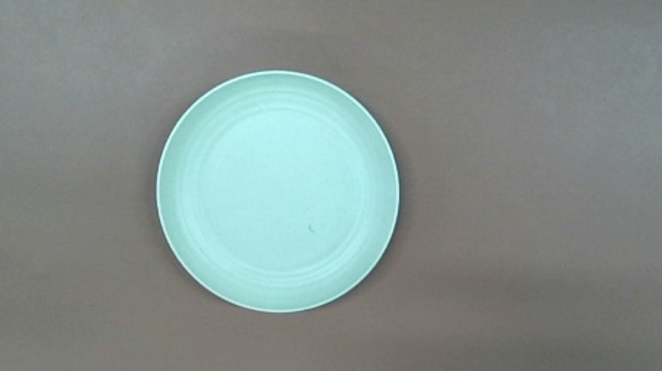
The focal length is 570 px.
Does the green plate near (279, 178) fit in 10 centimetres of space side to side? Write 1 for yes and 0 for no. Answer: 0
